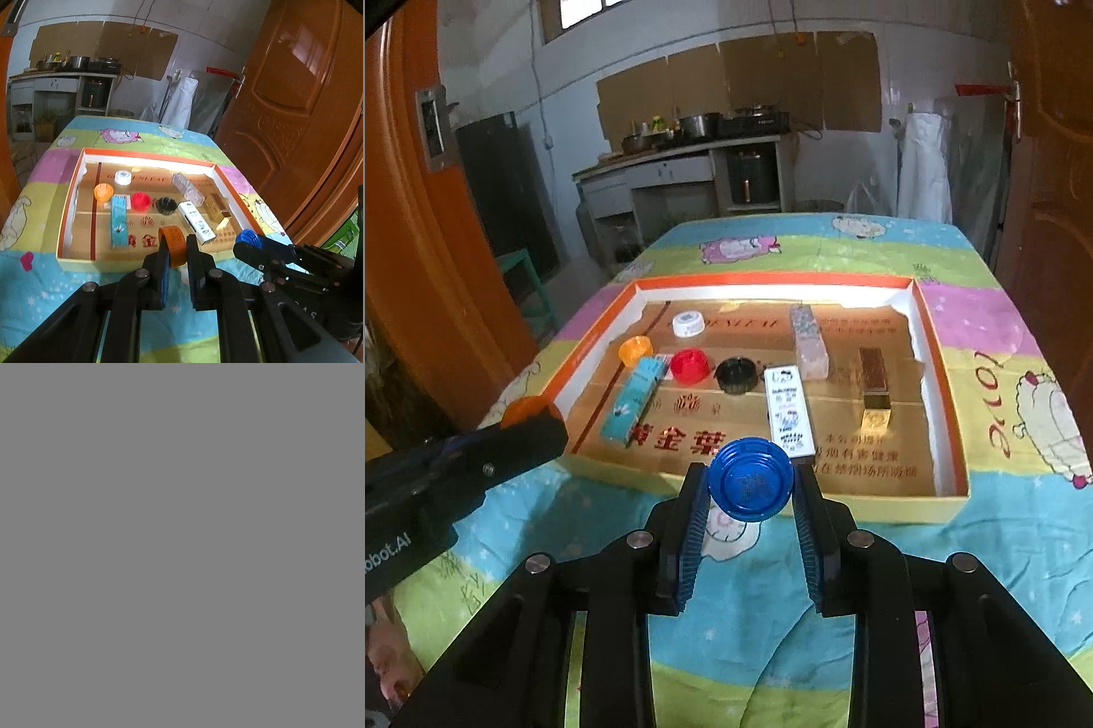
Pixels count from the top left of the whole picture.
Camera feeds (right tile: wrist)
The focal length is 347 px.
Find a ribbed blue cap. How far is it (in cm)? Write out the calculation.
Location: (752, 484)
Edges: (721, 448), (781, 509)
Size in the image = √((781 - 721)² + (509 - 448)²) = 86 px
True size ≈ 3.0 cm
Depth = focal length × true size / size in the image = 347 × 3.0 / 86 = 12.1 cm
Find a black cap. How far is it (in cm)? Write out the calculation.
Location: (735, 374)
Edges: (715, 379), (757, 372)
Size in the image = √((757 - 715)² + (379 - 372)²) = 43 px
True size ≈ 3.1 cm
Depth = focal length × true size / size in the image = 347 × 3.1 / 43 = 25.0 cm
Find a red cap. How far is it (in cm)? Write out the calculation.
Location: (690, 364)
Edges: (671, 374), (708, 358)
Size in the image = √((708 - 671)² + (374 - 358)²) = 40 px
True size ≈ 3.2 cm
Depth = focal length × true size / size in the image = 347 × 3.2 / 40 = 27.8 cm
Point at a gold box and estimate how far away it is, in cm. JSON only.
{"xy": [875, 386], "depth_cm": 22.1}
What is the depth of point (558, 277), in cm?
229.2
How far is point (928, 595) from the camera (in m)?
0.06
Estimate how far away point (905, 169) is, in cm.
112.0
